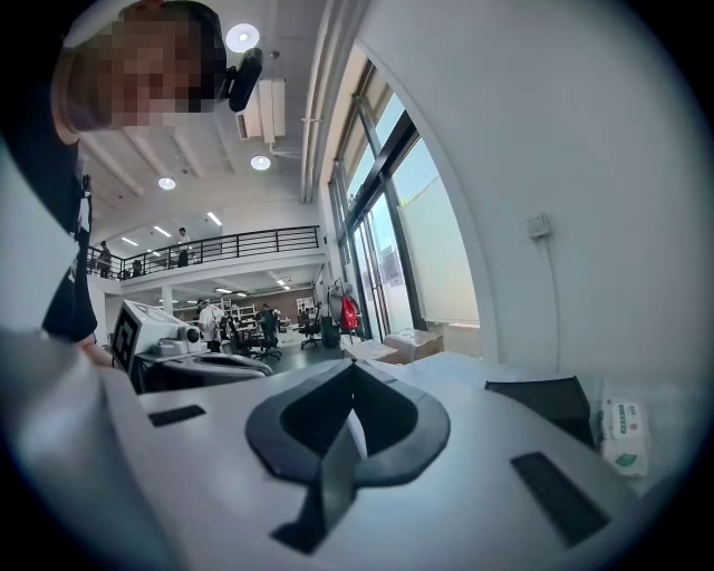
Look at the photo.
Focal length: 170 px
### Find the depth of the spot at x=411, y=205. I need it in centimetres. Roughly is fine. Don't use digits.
one hundred sixty-six centimetres

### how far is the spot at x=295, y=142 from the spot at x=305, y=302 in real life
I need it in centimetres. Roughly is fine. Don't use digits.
four hundred sixty-four centimetres

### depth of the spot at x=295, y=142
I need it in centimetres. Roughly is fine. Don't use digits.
three hundred fifty-three centimetres

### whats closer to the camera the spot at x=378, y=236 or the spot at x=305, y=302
the spot at x=378, y=236

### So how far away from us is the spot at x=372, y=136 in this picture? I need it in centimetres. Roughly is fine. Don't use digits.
one hundred ninety-four centimetres

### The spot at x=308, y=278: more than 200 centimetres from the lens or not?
yep

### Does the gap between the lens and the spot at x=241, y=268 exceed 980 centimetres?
nope

